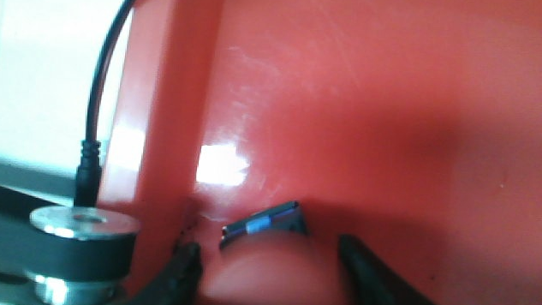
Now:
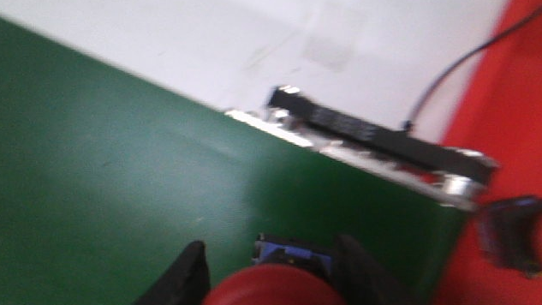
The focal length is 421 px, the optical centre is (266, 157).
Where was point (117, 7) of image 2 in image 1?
out of view
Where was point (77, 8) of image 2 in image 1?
out of view
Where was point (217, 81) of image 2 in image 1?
out of view
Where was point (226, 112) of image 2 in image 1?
out of view
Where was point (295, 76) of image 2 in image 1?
out of view
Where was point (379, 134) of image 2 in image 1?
out of view
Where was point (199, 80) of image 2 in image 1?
out of view
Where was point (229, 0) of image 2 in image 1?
out of view
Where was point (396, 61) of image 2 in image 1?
[71, 47]
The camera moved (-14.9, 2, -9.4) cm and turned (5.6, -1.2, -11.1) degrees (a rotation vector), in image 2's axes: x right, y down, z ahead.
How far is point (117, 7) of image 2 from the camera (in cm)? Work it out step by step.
In image 1: out of view, so can't triangulate
Depth ≈ 28.1 cm
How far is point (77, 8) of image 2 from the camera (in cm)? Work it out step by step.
In image 1: out of view, so can't triangulate
Depth ≈ 28.2 cm
